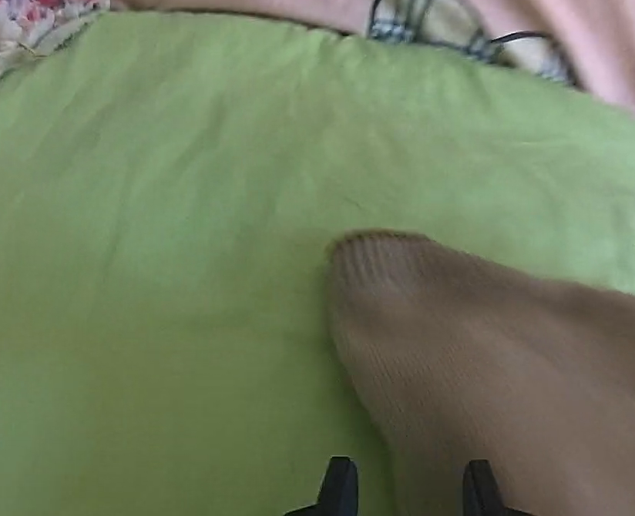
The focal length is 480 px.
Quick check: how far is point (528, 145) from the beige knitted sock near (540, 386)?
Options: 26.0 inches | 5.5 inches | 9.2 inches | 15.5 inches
9.2 inches
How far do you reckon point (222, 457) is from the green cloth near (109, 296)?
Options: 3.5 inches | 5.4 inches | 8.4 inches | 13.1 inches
3.5 inches
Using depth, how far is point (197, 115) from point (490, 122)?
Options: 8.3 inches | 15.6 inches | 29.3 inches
8.3 inches
